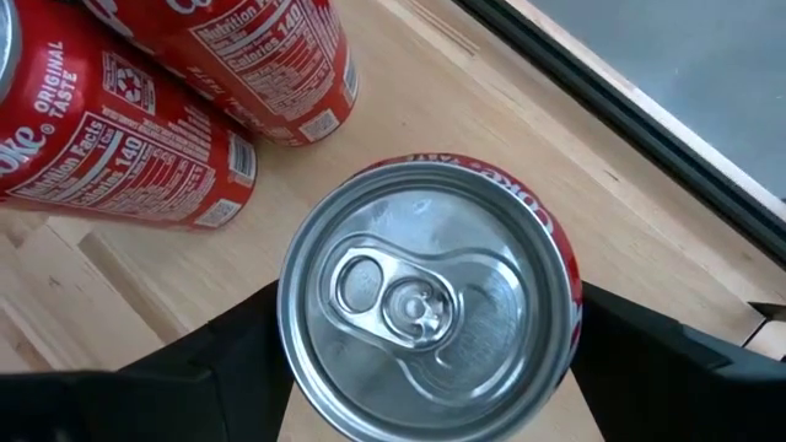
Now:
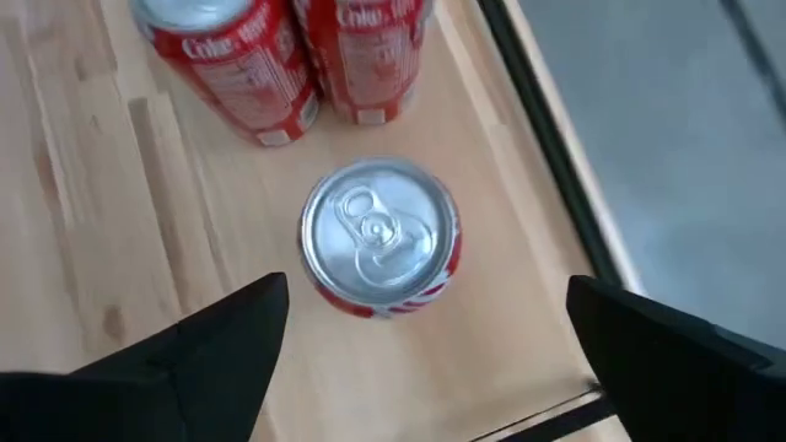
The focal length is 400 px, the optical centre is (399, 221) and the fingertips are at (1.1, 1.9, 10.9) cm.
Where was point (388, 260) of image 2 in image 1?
[460, 351]
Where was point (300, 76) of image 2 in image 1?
[197, 123]
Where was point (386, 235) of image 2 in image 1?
[435, 313]
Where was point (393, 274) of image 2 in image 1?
[483, 369]
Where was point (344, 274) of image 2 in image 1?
[394, 404]
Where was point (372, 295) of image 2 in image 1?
[462, 427]
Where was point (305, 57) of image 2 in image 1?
[189, 93]
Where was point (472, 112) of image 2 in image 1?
[436, 53]
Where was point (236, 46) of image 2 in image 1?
[46, 130]
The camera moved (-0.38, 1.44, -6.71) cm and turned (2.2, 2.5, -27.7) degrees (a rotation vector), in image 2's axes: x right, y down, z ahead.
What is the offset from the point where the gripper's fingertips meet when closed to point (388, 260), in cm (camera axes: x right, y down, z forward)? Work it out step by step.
Same point in image 1: (460, 351)
Lens distortion: small
Corrected for the turn = (460, 351) rotated by (-2.2, -2.5, 27.7) degrees = (372, 377)
Shift in y = 377 - 260 = 117 px
Pixels from centre = 377 - 221 = 156 px
Depth = (focal length × move down - pixels from centre × move ahead) / shift = (400 × 1.44 - 156 × (-6.71)) / 117 = (576 - (-1046.76)) / 117 = 1622.76 / 117 = 13.9 cm
Right of the camera = (x - centre x) × depth / focal length = (388 - 399) × 13.9 / 400 = -0.4 cm
Down from the camera = (y - centre y) × depth / focal length = (260 - 221) × 13.9 / 400 = 1.4 cm
From the fingertips = (right, down, depth) - fingertips = (-0.4, 1.4, 13.9) - (1.1, 1.9, 10.9) = (-1.5, -0.5, 3.0) cm
Would the fingertips close on that exact spot? no
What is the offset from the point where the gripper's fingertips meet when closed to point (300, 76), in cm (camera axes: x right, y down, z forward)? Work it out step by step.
Same point in image 1: (197, 123)
Lens distortion: small
Corrected for the turn = (197, 123) rotated by (-2.2, -2.5, 27.7) degrees = (244, 50)
Shift in x = 244 - 300 = -56 px
Pixels from centre = 244 - 399 = -155 px
Depth = (focal length × move right - pixels from centre × move ahead) / shift = (400 × (-0.38) - (-155) × (-6.71)) / (-56) = (-152 - 1040.05) / (-56) = -1192.05 / (-56) = 21.3 cm
Right of the camera = (x - centre x) × depth / focal length = (300 - 399) × 21.3 / 400 = -5.3 cm
Down from the camera = (y - centre y) × depth / focal length = (76 - 221) × 21.3 / 400 = -7.7 cm
From the fingertips = (right, down, depth) - fingertips = (-5.3, -7.7, 21.3) - (1.1, 1.9, 10.9) = (-6.4, -9.6, 10.4) cm
Would the fingertips close on that exact spot? no
